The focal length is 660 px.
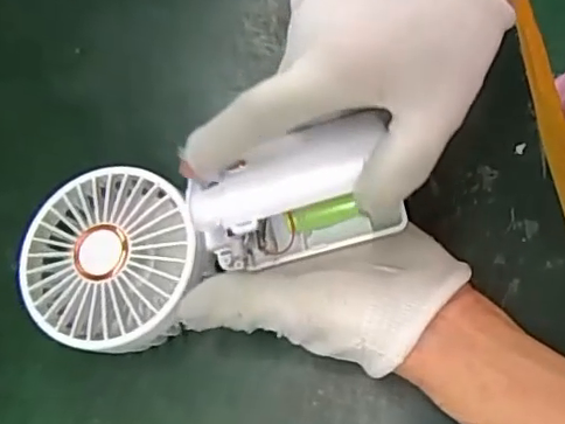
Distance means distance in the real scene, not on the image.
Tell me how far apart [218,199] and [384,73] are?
89mm

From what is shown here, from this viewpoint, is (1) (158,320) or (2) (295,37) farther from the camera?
(1) (158,320)

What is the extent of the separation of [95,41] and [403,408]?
285 mm

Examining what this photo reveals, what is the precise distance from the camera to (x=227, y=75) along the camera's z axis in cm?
40.9

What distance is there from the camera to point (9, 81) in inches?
16.68

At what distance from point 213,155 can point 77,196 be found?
0.309 ft

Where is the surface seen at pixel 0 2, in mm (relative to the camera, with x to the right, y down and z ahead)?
(-169, -127, 442)

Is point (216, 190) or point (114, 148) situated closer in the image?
point (216, 190)

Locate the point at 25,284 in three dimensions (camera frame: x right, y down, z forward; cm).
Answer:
(-12.1, 3.5, 33.8)

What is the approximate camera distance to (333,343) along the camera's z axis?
0.283m

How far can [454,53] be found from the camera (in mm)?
257

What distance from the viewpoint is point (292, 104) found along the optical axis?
26.7 cm

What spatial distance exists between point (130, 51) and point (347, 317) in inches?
9.22

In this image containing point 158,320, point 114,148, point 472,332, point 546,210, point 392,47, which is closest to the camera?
point 392,47

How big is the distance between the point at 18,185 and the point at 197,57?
0.412 feet

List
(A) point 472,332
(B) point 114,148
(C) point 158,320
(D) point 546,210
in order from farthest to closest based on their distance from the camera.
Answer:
(B) point 114,148, (D) point 546,210, (C) point 158,320, (A) point 472,332

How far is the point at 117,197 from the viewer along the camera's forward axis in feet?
1.094

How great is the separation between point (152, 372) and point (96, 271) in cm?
6.2

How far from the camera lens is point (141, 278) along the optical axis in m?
0.319

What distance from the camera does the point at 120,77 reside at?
41.9cm

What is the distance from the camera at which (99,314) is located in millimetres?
322

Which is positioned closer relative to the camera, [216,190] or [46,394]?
[216,190]

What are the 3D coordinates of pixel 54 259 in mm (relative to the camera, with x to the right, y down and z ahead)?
(-108, 24, 338)
